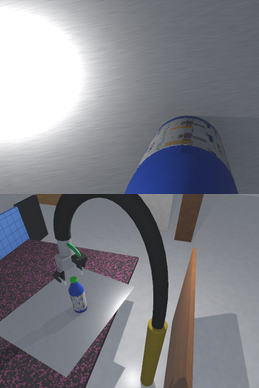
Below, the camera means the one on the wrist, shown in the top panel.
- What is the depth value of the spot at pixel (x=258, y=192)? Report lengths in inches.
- Close to 12.5 in.
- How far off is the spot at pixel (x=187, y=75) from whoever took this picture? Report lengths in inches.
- Estimated at 12.6 in.
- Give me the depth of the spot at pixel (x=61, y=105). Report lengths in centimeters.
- Its depth is about 34.4 cm.
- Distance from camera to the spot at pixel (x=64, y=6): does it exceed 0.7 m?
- no
